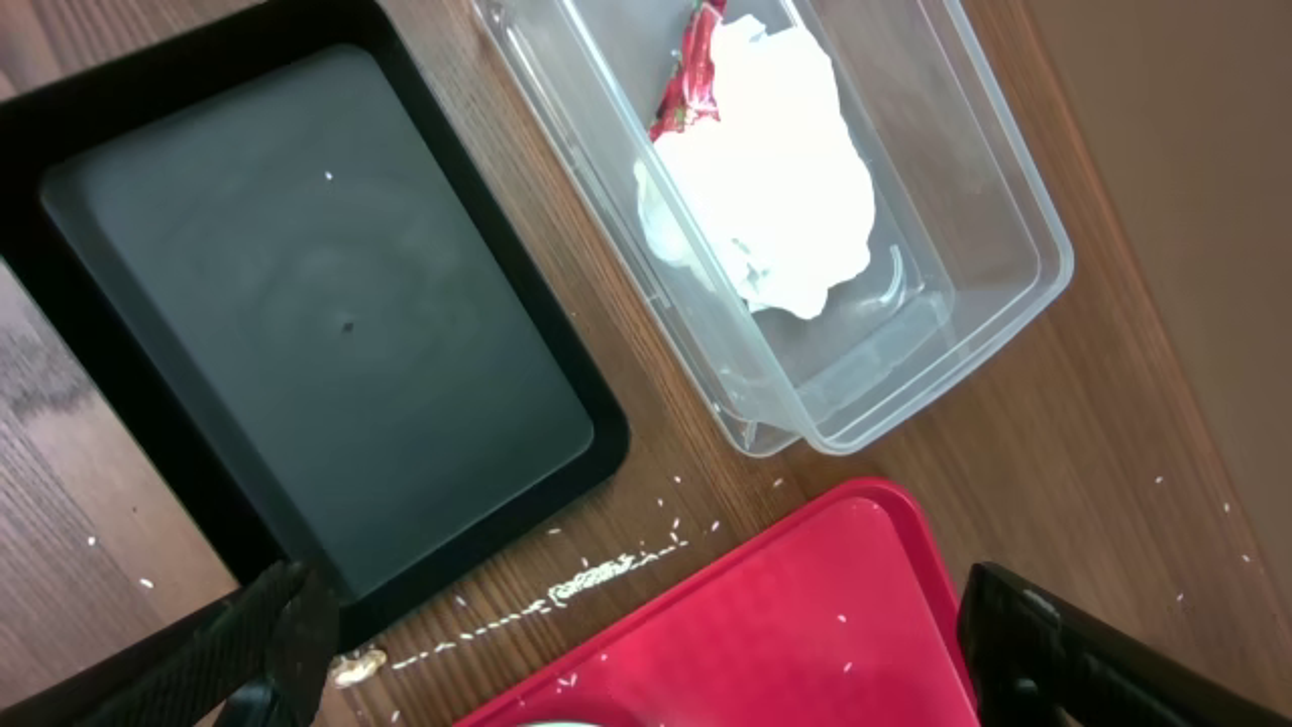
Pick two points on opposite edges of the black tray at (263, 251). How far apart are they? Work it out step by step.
True size ~ 27.7 cm
Opposite edges: (138, 53), (477, 562)
Size in pixels = sqrt((477 - 138)**2 + (562 - 53)**2) = 612 px
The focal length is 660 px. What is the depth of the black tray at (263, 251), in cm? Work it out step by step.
Depth = focal length * true size / size in pixels = 660 * 27.7 / 612 = 29.9 cm
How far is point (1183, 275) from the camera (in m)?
0.51
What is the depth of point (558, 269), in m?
0.36
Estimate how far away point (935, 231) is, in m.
0.41
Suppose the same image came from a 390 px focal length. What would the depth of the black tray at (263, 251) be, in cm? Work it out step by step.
Depth = focal length * true size / size in pixels = 390 * 27.7 / 612 = 17.7 cm
